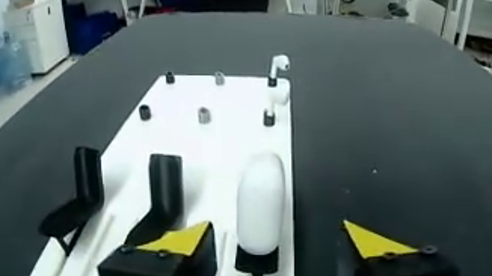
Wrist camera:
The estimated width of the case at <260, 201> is 2 centimeters.
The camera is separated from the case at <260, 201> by 14 centimeters.
